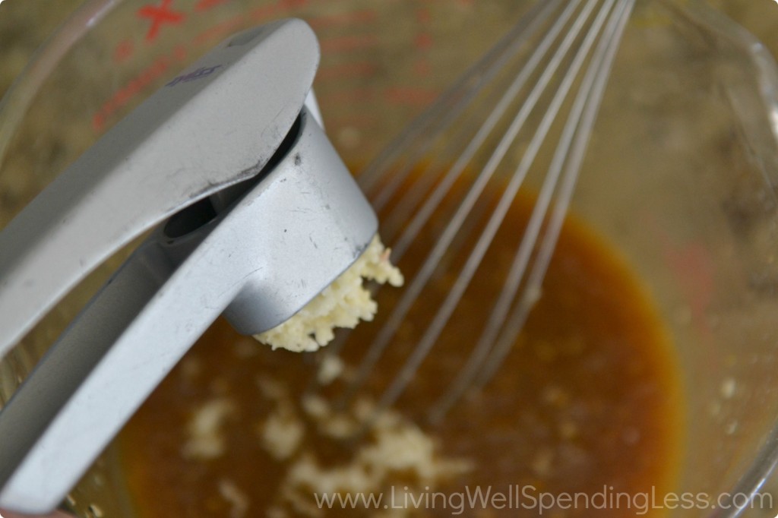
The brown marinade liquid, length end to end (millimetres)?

137 millimetres

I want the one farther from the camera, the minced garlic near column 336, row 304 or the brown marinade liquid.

the brown marinade liquid

